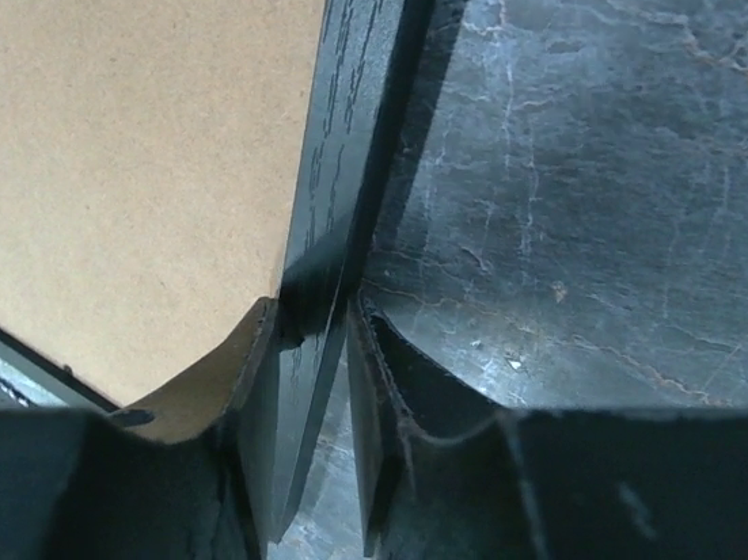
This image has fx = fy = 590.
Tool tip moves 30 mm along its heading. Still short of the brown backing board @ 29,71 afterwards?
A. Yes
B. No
A. Yes
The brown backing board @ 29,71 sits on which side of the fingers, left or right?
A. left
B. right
A. left
